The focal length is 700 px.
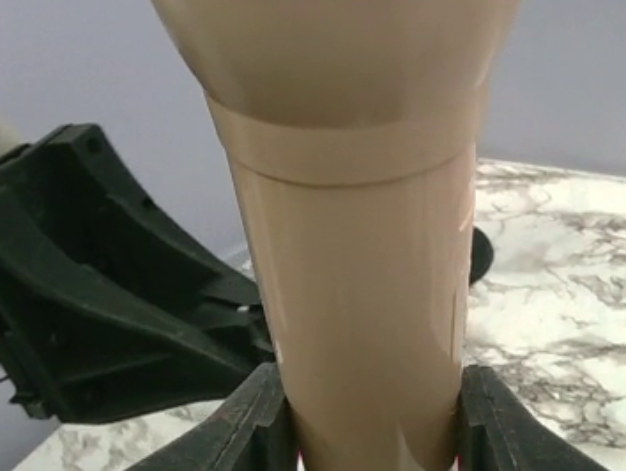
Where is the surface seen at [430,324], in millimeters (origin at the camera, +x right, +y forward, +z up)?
(17, 99, -13)

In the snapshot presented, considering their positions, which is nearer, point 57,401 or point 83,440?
point 57,401

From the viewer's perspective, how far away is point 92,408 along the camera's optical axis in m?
0.293

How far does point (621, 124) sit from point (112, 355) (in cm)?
63.9

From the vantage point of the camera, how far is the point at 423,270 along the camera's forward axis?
9.1 centimetres

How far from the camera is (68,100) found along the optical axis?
779mm

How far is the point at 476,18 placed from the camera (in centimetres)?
6.8

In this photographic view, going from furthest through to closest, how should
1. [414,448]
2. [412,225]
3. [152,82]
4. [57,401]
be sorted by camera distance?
[152,82]
[57,401]
[414,448]
[412,225]

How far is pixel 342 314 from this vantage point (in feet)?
0.308

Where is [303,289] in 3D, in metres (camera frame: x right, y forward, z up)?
(-0.001, 0.093, -0.007)

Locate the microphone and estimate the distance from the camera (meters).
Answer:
[370, 218], 0.083 meters

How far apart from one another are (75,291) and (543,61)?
2.097 feet

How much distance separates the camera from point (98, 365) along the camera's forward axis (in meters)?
0.283

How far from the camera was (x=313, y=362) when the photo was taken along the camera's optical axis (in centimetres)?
10.3

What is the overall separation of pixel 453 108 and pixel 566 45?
2.381ft

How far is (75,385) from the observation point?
0.288m

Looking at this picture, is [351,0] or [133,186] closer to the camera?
[351,0]

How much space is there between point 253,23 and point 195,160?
0.835 m
